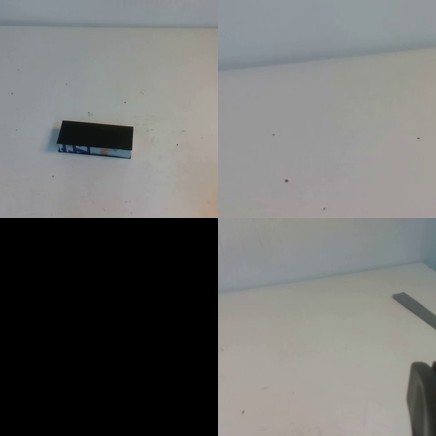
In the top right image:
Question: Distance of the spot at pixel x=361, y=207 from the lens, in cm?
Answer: 41.7

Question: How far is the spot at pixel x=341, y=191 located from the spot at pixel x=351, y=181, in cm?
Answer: 1.6

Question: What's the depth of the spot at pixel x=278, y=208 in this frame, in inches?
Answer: 16.8

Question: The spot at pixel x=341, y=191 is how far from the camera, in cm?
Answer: 43.8

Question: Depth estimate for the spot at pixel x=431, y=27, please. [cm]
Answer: 71.6

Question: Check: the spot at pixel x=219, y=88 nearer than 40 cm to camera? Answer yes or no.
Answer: no

